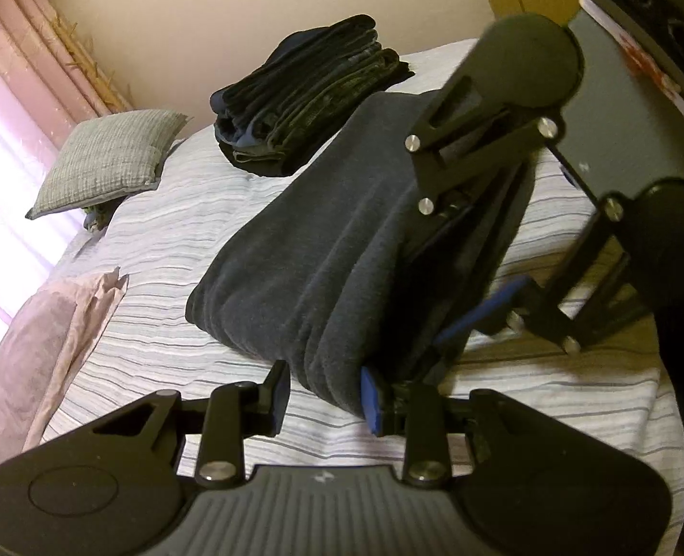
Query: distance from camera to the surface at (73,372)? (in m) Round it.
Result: 0.41 m
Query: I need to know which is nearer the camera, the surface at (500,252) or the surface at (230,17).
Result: The surface at (500,252)
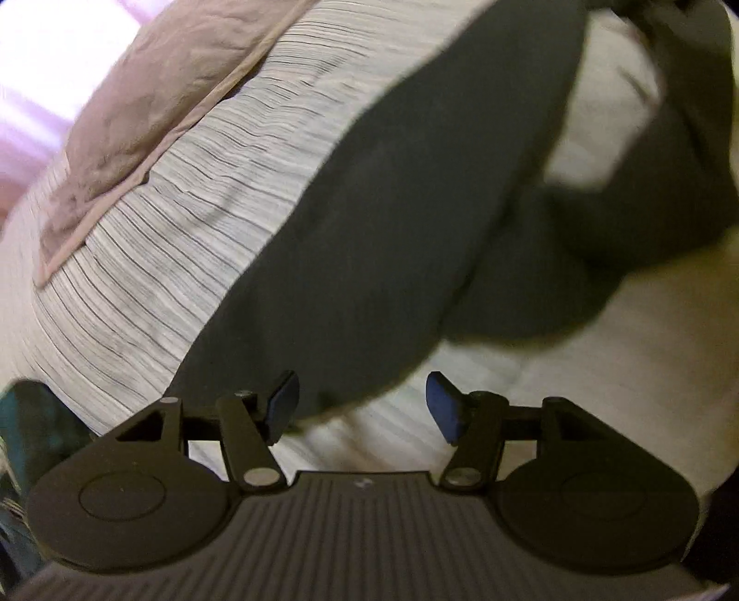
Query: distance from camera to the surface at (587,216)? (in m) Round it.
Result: 0.18 m
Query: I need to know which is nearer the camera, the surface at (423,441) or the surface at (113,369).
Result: The surface at (423,441)
